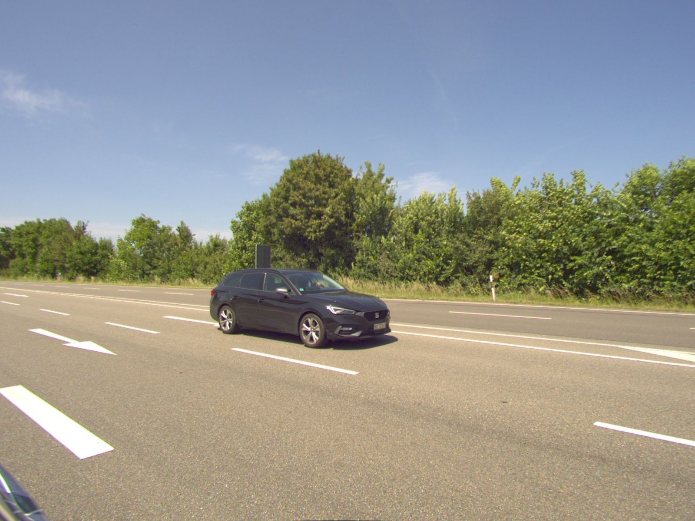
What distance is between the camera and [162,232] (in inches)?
1813

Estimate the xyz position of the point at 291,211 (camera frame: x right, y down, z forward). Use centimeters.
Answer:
(-356, -304, 2748)

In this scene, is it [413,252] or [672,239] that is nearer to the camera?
[672,239]

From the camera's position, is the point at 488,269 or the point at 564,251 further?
the point at 488,269

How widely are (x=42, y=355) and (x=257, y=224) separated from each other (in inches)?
1136

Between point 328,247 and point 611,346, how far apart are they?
21.7m

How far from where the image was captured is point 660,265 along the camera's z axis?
16407mm

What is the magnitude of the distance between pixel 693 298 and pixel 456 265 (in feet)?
31.2

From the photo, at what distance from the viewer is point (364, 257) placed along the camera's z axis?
26.0 m

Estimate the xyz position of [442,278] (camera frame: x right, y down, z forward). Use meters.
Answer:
(5.01, 0.94, 22.85)

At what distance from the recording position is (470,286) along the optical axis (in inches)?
848

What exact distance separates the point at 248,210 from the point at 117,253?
65.0 feet

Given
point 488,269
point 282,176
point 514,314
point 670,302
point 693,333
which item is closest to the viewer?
point 693,333

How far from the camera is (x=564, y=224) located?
19513mm

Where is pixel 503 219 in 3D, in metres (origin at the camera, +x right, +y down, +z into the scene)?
(7.80, -2.00, 21.80)

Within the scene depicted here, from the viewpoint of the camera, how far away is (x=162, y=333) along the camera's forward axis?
996 centimetres

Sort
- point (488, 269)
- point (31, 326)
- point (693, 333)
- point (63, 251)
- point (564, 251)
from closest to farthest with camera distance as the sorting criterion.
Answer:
point (693, 333)
point (31, 326)
point (564, 251)
point (488, 269)
point (63, 251)

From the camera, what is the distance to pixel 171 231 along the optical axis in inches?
1863

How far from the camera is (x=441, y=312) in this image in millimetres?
14006

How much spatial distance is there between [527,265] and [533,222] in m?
2.15

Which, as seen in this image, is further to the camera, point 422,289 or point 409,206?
point 409,206

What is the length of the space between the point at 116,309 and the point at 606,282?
19.2 m

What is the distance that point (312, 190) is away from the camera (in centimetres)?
2685
